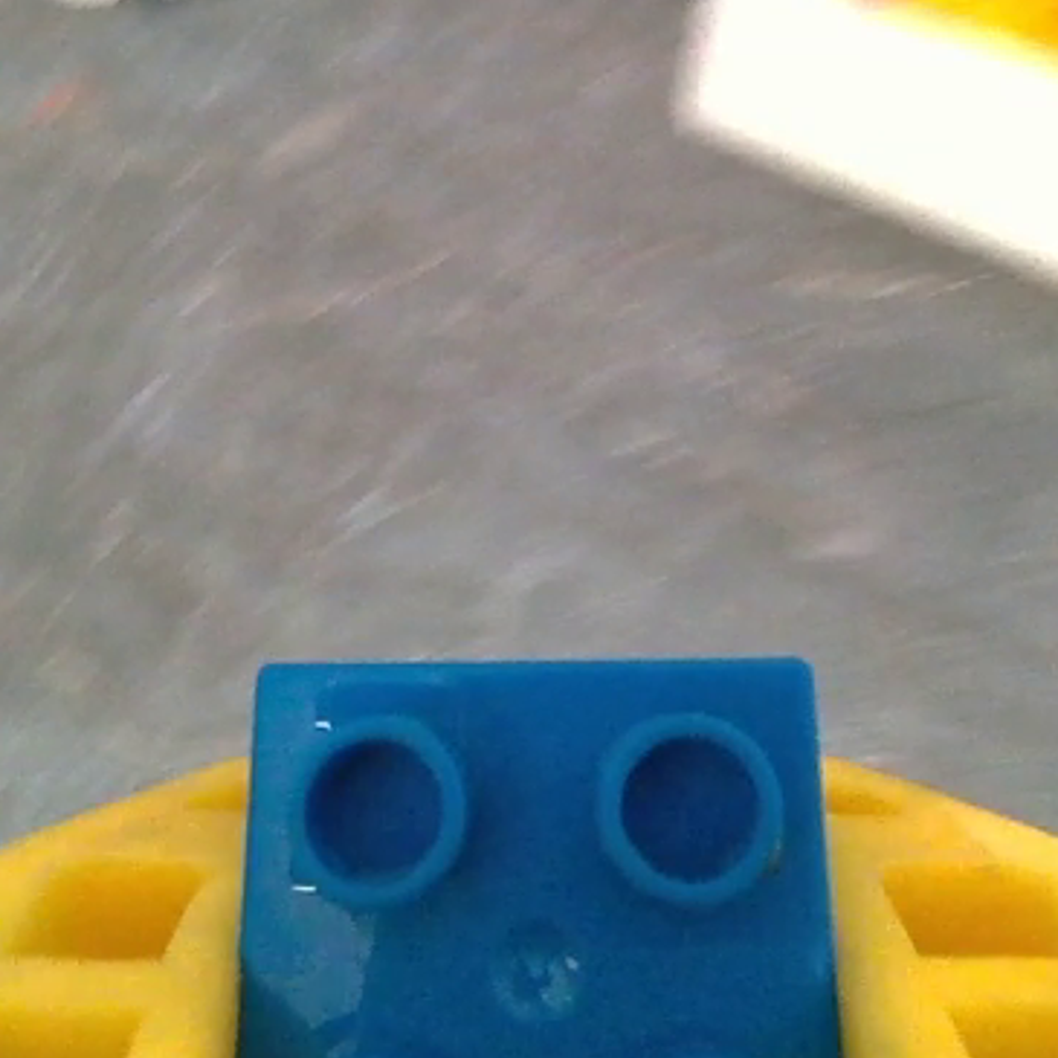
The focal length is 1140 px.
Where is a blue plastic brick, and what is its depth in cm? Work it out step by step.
Position in the image: (526, 871)
Edge pixels: (247, 871), (824, 871)
Apparent size = 824 − 247 = 577 px
Real size ≈ 3.2 cm
Distance from the camera = focal length × real size ÷ apparent size = 1140 × 3.2 ÷ 577 = 6.3 cm
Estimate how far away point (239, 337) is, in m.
0.253
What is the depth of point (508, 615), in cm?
21.3
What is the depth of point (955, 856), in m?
0.072
